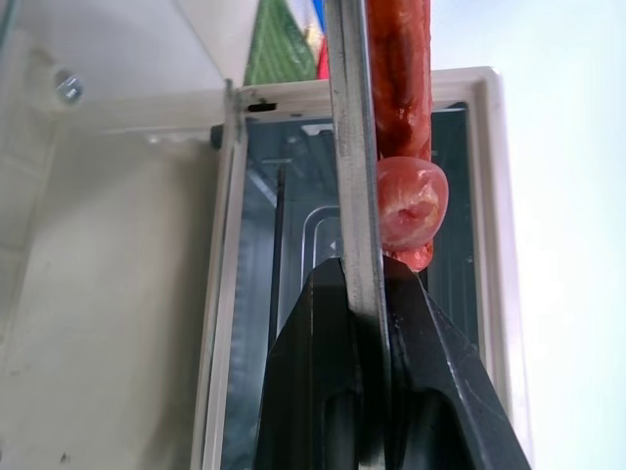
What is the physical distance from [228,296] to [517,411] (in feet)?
0.522

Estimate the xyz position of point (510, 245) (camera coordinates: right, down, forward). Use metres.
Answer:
(0.103, 0.005, 0.195)

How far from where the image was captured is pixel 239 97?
0.813 feet

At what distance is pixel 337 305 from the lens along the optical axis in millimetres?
67

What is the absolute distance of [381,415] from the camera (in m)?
0.061

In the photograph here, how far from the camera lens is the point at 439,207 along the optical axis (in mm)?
95

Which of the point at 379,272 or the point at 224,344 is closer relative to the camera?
the point at 379,272

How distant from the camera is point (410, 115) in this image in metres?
0.093

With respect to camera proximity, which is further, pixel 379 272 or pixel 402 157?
pixel 402 157

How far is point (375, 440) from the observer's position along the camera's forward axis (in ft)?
0.206

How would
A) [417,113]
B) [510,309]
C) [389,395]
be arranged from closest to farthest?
[389,395], [417,113], [510,309]

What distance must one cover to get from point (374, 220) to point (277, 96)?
0.205 metres

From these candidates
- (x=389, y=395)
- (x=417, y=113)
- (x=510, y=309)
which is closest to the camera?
(x=389, y=395)

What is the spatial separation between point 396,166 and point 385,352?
0.047m

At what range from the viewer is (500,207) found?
19.8 cm

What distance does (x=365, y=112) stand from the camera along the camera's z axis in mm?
62

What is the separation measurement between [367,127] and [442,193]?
43mm

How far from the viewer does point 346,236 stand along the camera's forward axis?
2.51 inches

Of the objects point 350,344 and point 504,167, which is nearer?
point 350,344

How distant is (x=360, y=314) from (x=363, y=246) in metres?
0.012

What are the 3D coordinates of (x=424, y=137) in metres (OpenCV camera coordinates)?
(0.030, -0.025, 0.098)

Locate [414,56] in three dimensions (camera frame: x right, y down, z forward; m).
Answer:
(0.024, -0.040, 0.087)

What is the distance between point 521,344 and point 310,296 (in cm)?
16.2
